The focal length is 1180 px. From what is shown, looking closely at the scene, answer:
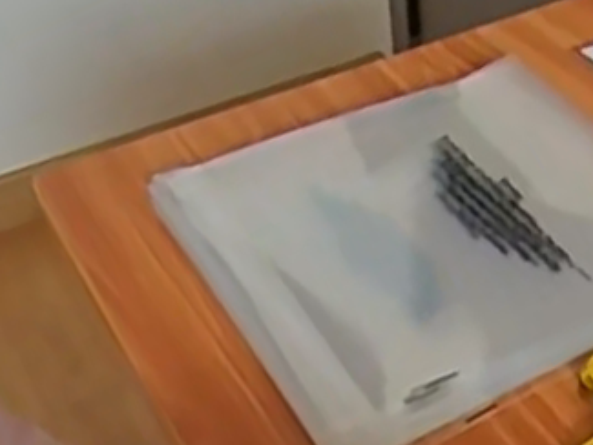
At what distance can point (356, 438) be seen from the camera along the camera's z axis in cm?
44.3

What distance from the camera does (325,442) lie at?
0.442m

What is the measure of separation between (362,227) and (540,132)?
10.9 cm

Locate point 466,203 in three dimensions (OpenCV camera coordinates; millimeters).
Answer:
(79, -9, 550)

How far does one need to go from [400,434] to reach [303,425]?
3.7cm

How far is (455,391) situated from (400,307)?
5.3 cm

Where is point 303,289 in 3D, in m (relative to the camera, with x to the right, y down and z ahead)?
(0.004, 0.029, 0.524)

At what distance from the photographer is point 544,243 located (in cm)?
52.3

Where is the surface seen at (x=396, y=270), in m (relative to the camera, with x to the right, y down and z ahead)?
(0.044, 0.021, 0.522)

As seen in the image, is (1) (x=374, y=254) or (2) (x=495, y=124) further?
(2) (x=495, y=124)

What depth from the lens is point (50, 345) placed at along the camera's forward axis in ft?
6.329

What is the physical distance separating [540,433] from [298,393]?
0.097 meters

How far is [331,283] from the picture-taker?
52.4 cm

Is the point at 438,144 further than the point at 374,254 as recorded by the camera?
Yes

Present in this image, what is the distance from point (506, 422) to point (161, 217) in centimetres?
21.6

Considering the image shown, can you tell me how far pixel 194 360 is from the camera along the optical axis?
19.45 inches

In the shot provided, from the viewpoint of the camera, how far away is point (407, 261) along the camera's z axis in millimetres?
522

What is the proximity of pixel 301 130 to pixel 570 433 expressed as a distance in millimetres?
246

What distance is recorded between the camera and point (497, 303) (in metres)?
0.490

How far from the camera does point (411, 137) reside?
0.595m
